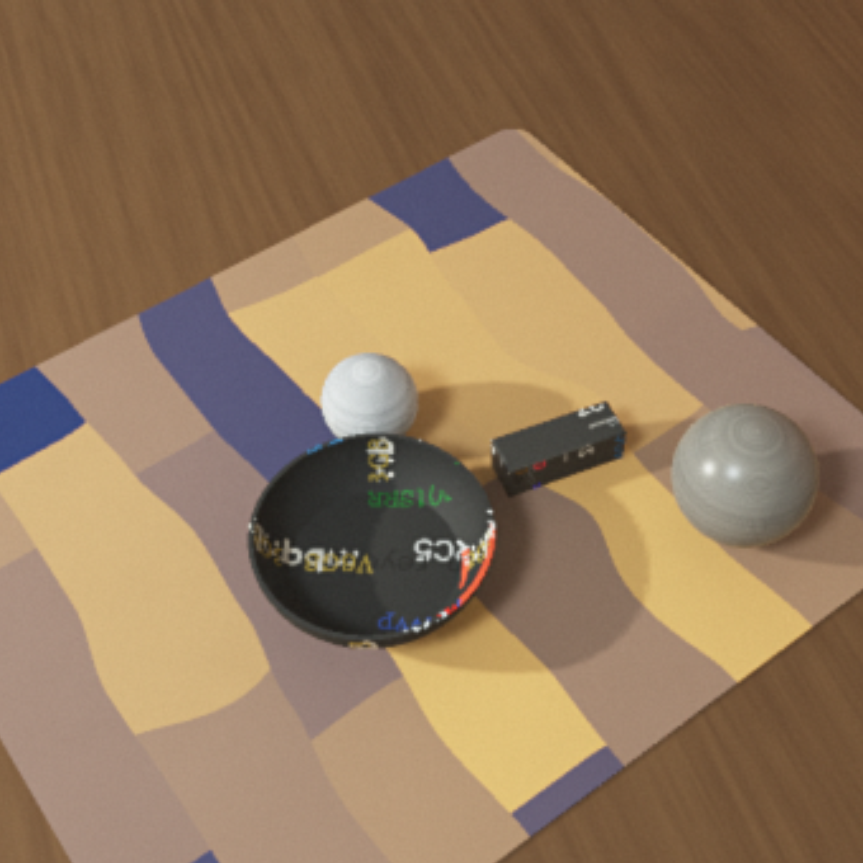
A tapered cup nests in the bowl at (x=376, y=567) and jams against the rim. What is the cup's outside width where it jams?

roughly 90 mm

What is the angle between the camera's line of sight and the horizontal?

roughly 52°

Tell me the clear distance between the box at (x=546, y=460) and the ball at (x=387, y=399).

roughly 34 mm

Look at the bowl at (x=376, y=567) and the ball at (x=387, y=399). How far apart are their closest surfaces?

roughly 5 mm

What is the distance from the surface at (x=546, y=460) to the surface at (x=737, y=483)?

roughly 82 mm

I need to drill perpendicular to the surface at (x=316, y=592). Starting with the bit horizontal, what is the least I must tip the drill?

roughly 90°

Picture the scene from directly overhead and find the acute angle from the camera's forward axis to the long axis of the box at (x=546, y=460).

roughly 70°

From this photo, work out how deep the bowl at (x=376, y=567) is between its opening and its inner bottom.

roughly 22 mm

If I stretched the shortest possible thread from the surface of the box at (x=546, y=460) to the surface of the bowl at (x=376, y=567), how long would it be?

roughly 18 mm

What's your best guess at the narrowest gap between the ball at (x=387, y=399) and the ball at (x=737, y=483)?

roughly 108 mm

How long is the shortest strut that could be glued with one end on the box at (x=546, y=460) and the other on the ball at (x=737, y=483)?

roughly 25 mm

